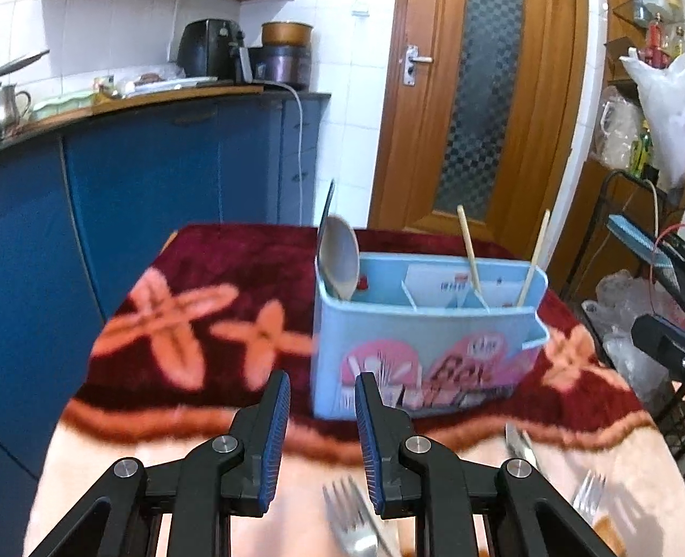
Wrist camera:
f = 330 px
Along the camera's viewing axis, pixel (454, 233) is 147.7cm out.
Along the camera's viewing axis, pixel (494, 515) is 6.1cm out.
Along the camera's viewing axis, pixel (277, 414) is 8.8cm out.
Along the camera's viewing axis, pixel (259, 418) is 8.3cm out.
